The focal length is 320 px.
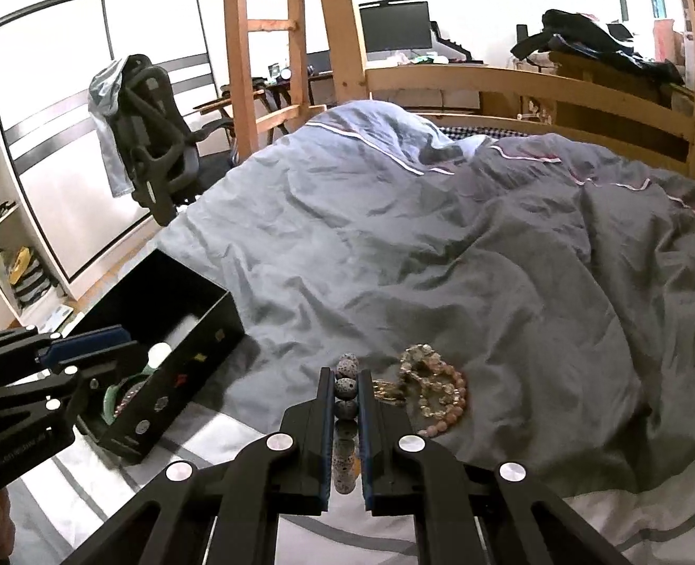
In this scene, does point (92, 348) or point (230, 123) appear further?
point (230, 123)

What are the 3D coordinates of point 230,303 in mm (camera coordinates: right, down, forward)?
(-101, 17, 270)

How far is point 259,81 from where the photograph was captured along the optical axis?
1.637 metres

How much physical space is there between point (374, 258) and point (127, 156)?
139.0 centimetres

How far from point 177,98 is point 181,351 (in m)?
2.529

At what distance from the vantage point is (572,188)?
0.380 metres

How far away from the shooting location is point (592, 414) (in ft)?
0.517

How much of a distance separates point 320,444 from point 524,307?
0.737 feet

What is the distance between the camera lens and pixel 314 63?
163.5cm

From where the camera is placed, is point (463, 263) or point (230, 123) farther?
point (230, 123)

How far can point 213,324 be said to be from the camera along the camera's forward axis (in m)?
0.259

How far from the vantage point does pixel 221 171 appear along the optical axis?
4.803ft

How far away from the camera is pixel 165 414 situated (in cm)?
22.7

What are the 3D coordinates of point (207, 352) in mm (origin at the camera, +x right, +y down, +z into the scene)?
(-123, 60, 261)

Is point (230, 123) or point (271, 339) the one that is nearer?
point (271, 339)

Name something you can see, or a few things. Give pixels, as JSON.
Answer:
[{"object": "grey bead bracelet", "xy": [346, 409]}]

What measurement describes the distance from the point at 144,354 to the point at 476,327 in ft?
0.805

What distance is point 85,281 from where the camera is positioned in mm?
1532
